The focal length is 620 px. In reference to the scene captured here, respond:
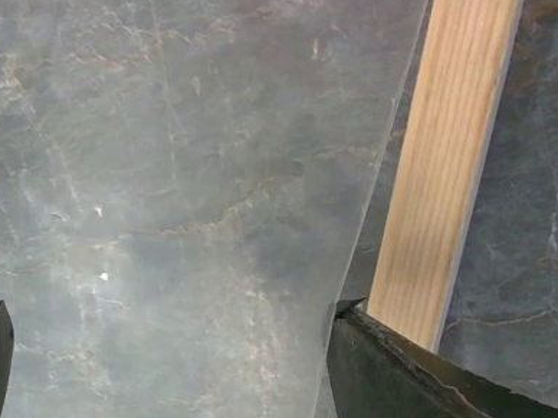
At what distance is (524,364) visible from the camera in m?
0.175

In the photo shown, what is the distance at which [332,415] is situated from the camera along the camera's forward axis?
0.193 meters

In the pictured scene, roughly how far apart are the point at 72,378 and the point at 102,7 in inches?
5.41

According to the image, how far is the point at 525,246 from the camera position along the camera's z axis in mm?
173

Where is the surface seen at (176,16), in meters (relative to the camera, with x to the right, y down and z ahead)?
(-0.034, -0.062, 0.202)

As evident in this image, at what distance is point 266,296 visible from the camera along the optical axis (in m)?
0.198

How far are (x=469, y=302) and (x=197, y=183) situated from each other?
89mm

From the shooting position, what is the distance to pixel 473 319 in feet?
0.584

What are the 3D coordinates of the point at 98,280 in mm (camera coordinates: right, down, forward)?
(-66, 26, 220)

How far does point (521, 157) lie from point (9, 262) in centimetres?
18.3

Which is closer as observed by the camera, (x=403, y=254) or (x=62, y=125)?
(x=403, y=254)

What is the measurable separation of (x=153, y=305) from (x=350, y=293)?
0.227 ft

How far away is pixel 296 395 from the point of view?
0.646 ft

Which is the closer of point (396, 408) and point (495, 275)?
point (396, 408)

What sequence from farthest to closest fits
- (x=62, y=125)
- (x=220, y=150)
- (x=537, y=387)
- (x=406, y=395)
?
1. (x=62, y=125)
2. (x=220, y=150)
3. (x=537, y=387)
4. (x=406, y=395)

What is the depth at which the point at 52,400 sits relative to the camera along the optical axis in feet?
0.762

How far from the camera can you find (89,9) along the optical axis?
0.700 feet

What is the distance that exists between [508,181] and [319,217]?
0.166 ft

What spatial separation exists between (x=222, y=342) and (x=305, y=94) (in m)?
0.084

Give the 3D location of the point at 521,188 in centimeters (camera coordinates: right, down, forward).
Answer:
(6.1, -0.5, 17.2)

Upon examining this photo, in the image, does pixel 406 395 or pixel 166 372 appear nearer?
pixel 406 395

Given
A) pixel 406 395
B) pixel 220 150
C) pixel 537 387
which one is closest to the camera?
pixel 406 395

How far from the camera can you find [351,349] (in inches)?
5.10
